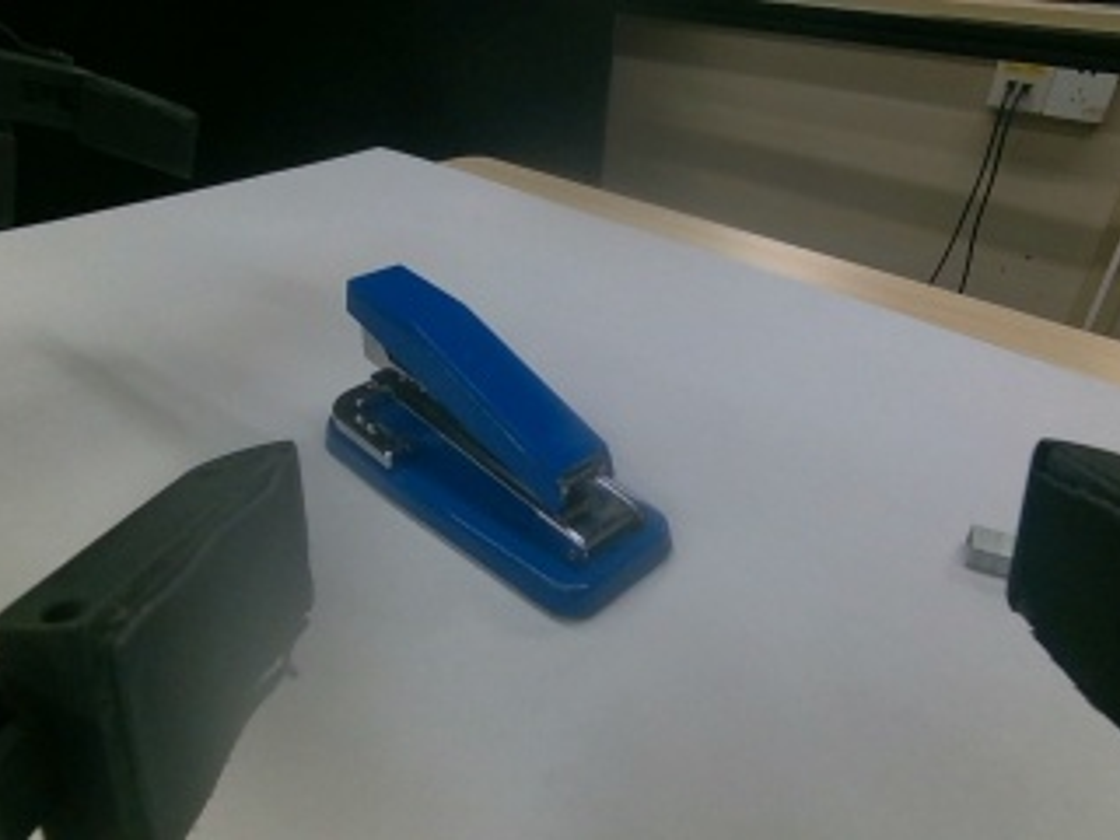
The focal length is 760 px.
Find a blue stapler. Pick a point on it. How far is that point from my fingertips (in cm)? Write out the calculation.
Where the fingertips would meet: at (650, 463), depth ≈ 11.2 cm
Blue stapler: at (453, 428), depth ≈ 25.2 cm
Ahead = object depth - fingertip depth = 25.2 - 11.2 = 14.0 cm
Right of the fingertips ≈ -5.4 cm
Down from the fingertips ≈ -0.3 cm
Distance = √(ahead² + right² + down²) = √(14.0² + (-5.4)² + (-0.3)²) = 15.0 cm
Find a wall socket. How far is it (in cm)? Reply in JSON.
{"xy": [1069, 96], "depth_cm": 118.5}
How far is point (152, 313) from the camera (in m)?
0.37
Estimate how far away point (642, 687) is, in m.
0.20
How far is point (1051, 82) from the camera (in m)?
1.19
